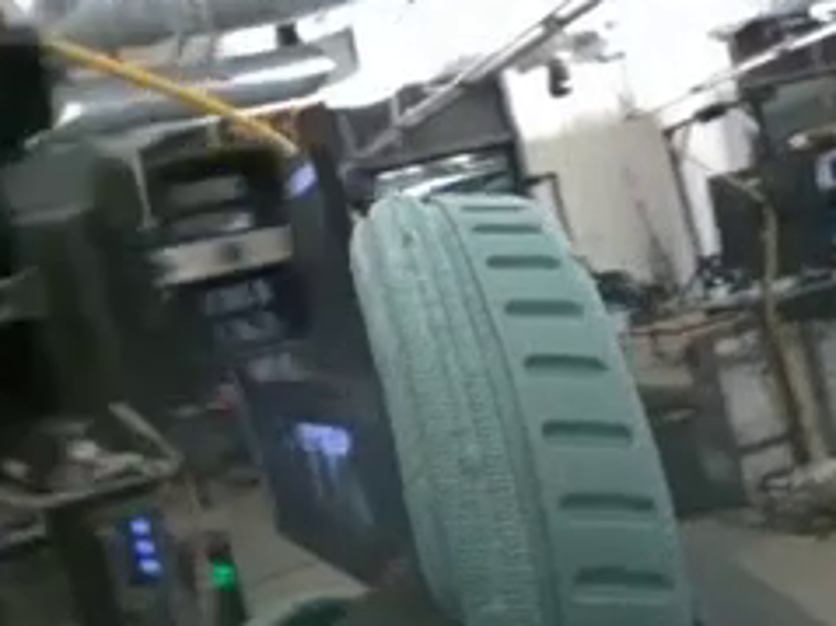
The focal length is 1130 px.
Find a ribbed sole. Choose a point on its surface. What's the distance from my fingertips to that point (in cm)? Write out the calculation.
Where the fingertips would meet: at (558, 551), depth: about 10.9 cm
Ribbed sole: at (543, 547), depth: about 8.1 cm
Ahead = object depth - fingertip depth = 8.1 - 10.9 = -2.8 cm
Right of the fingertips: about -0.4 cm
Down from the fingertips: about -0.5 cm
Distance = sqrt(ahead^2 + right^2 + down^2) = sqrt((-2.8)^2 + (-0.4)^2 + (-0.5)^2) = 2.9 cm
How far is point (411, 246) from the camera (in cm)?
9.8
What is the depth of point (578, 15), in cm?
522.1
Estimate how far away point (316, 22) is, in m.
5.141
